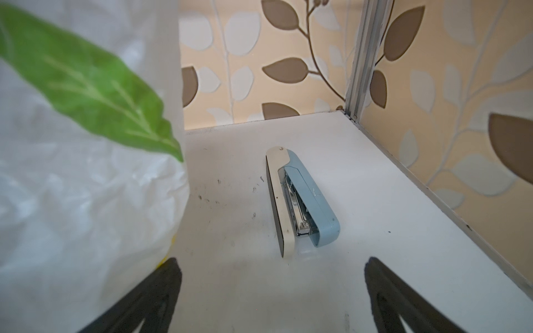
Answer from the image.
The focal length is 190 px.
1. how far from the blue-and-cream stapler located at (300, 202) are the gripper tips right now
(Unit: centimetres)
14.0 centimetres.
